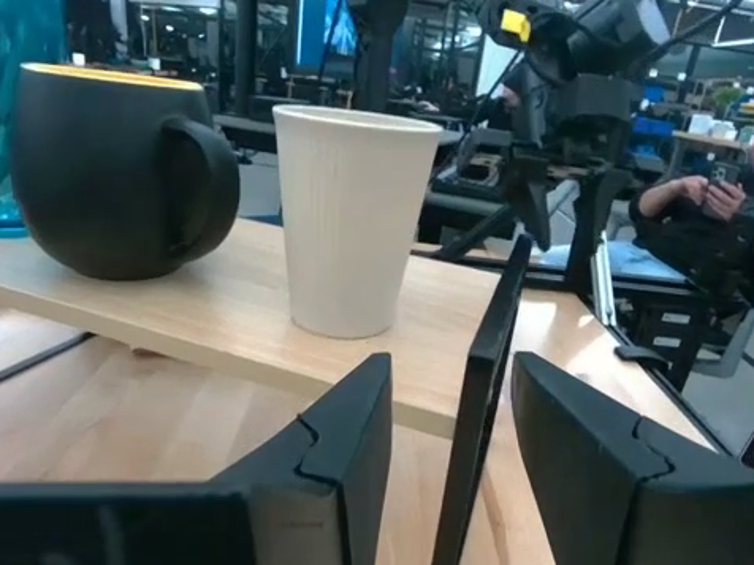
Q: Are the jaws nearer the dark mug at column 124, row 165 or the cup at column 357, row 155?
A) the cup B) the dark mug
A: A
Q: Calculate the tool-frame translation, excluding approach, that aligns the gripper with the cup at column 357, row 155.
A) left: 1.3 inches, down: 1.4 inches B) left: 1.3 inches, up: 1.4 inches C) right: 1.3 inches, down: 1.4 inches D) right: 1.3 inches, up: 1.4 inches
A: B
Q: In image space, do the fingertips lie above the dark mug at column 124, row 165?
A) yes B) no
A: B
